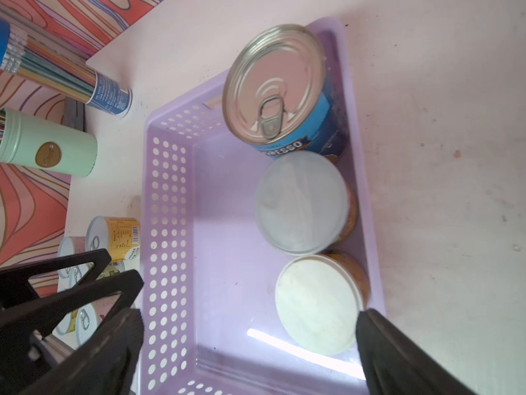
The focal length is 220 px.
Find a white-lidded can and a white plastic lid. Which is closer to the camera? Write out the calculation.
White-lidded can: pixel (73, 243), depth ~ 42.6 cm
White plastic lid: pixel (302, 205), depth ~ 17.1 cm
Comparison: 17.1 < 42.6
Closer: white plastic lid
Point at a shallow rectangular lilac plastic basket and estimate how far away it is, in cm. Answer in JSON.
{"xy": [218, 346], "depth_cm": 29.9}
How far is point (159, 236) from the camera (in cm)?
29.4
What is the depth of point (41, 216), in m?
0.598
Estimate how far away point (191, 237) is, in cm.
33.8
